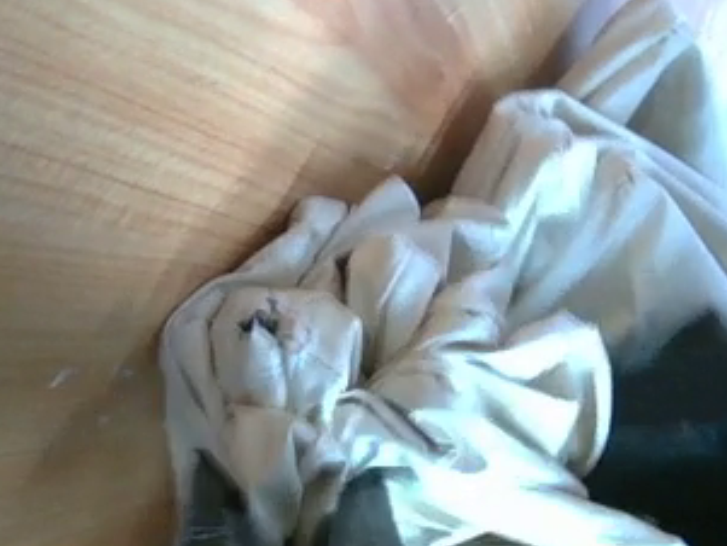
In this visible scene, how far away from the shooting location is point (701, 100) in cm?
21.6

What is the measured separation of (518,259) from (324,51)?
6.3 centimetres

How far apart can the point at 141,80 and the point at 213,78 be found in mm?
13

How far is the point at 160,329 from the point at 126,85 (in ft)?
0.14

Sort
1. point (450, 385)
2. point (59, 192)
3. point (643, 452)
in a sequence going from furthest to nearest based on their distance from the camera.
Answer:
point (643, 452) > point (450, 385) > point (59, 192)

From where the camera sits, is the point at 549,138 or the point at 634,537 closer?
the point at 634,537

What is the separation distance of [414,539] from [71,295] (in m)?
0.06

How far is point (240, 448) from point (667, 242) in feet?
0.32

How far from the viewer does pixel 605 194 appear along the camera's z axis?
0.616 feet

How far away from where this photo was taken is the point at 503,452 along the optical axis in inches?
5.76

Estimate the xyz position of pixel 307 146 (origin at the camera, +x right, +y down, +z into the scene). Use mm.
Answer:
(-8, -17, 141)

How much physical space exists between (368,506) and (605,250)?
83mm

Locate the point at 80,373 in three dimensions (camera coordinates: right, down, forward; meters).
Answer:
(-0.033, 0.012, 0.120)

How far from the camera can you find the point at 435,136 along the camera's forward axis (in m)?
0.19

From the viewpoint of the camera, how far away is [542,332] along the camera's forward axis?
16.0cm

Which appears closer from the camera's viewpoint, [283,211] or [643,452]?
[283,211]

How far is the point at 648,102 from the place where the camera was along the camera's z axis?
217 millimetres

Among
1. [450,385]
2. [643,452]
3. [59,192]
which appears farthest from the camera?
[643,452]

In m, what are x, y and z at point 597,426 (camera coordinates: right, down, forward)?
(0.036, 0.024, 0.164)

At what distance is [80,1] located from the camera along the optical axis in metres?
0.09

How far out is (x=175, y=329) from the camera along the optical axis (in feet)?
0.43

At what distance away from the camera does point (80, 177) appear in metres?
0.10

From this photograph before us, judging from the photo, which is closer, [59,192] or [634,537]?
[59,192]
